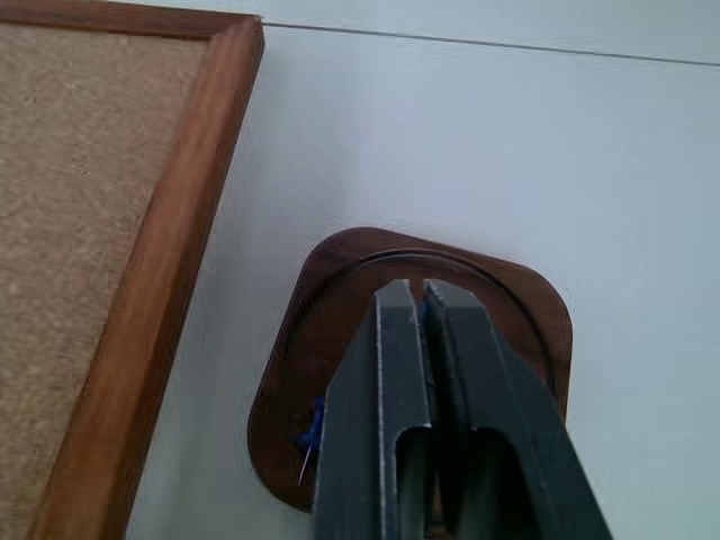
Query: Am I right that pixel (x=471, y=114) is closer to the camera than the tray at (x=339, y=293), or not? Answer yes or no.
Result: no
